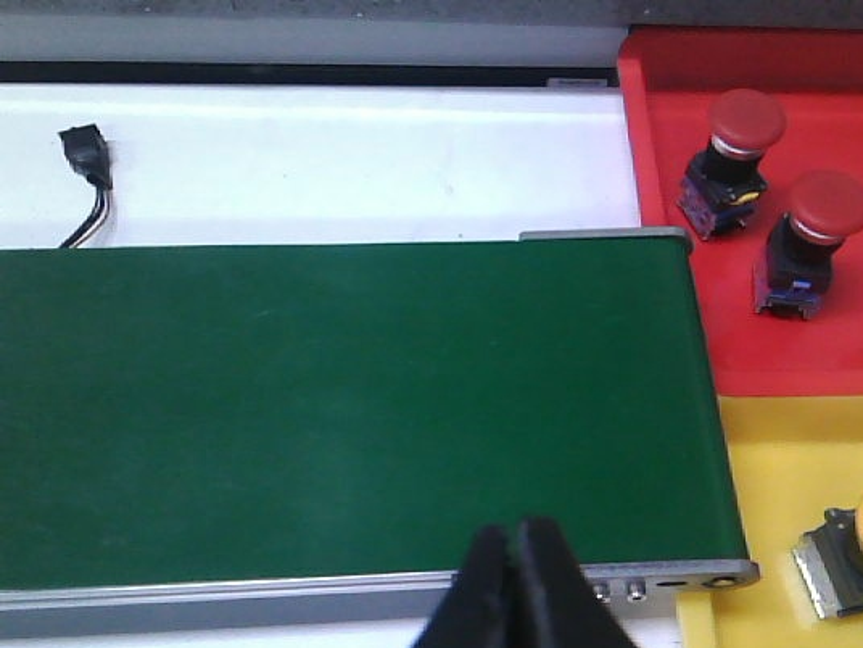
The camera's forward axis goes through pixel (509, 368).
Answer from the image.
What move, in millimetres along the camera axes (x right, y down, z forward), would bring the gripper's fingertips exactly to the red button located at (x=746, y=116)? (113, -155, 274)
